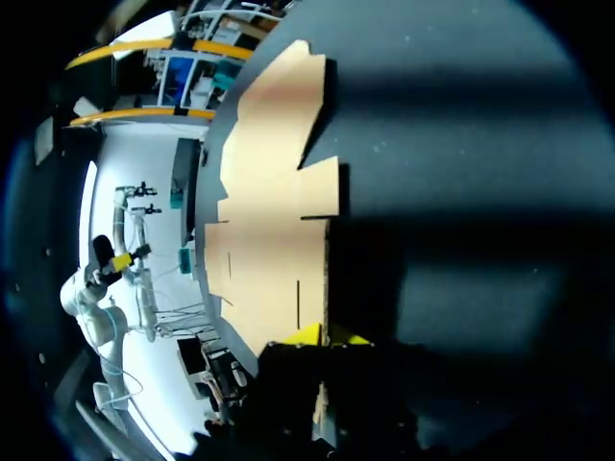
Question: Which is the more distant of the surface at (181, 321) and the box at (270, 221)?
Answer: surface at (181, 321)

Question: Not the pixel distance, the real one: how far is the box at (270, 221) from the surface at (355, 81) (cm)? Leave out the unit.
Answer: 14.1

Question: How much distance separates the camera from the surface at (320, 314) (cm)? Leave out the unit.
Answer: 13.7

